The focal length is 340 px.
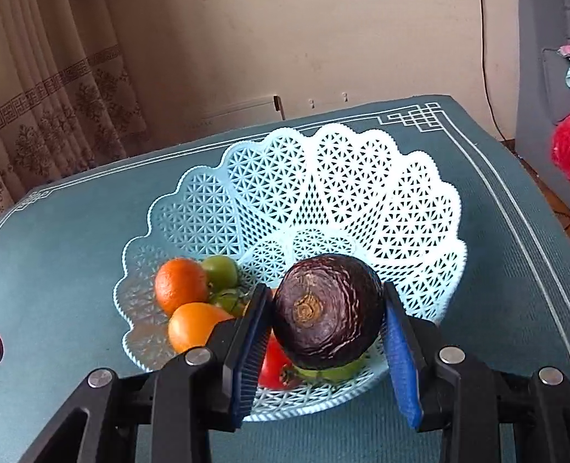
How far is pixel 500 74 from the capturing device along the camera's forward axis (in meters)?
1.19

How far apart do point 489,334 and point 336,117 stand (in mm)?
346

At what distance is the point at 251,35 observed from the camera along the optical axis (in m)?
1.17

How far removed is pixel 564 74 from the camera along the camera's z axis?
34.88 inches

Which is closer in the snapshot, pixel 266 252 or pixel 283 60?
pixel 266 252

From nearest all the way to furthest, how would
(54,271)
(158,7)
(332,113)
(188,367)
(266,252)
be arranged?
(188,367) → (266,252) → (54,271) → (332,113) → (158,7)

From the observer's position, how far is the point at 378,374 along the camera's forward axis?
123 mm

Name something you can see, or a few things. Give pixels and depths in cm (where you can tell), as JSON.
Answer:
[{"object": "curtain", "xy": [27, 63]}, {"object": "dark wrinkled purple fruit", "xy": [327, 310], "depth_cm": 10.5}, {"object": "light blue lattice basket", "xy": [328, 195], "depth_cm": 26.6}]

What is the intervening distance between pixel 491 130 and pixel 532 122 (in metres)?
0.23

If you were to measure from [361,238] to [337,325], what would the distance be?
0.480 feet

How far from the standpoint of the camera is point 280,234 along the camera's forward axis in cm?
27.1

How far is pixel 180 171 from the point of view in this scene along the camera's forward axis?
1.363ft

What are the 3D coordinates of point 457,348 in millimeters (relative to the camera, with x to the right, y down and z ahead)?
(44, 32, 77)

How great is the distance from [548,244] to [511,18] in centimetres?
147.2

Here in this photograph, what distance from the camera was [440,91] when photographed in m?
1.27

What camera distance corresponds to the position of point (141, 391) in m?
0.08

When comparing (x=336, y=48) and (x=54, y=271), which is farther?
(x=336, y=48)

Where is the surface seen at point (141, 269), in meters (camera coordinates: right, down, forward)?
(-0.101, 0.027, 0.220)
